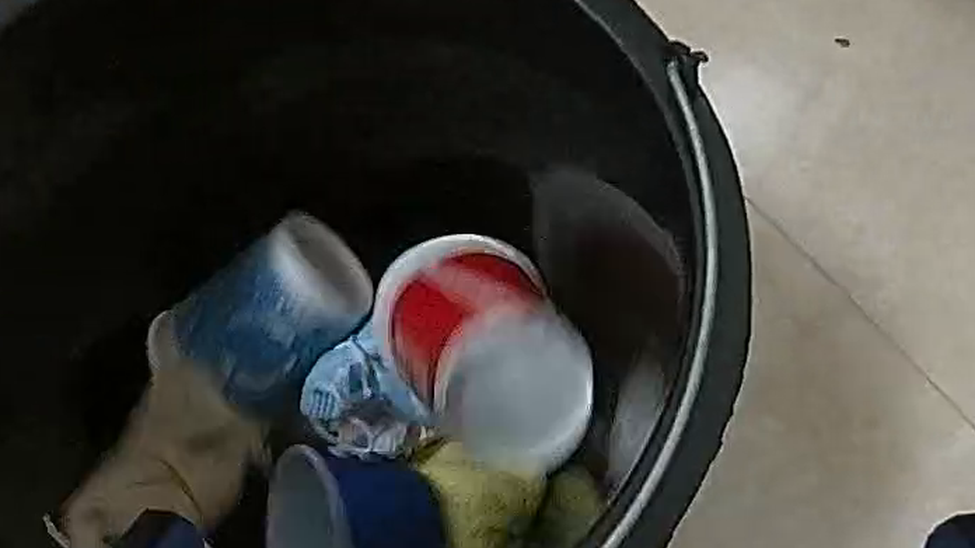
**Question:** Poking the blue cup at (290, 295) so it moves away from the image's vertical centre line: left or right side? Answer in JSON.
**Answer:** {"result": "right"}

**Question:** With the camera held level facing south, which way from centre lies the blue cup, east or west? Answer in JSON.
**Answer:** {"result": "east"}

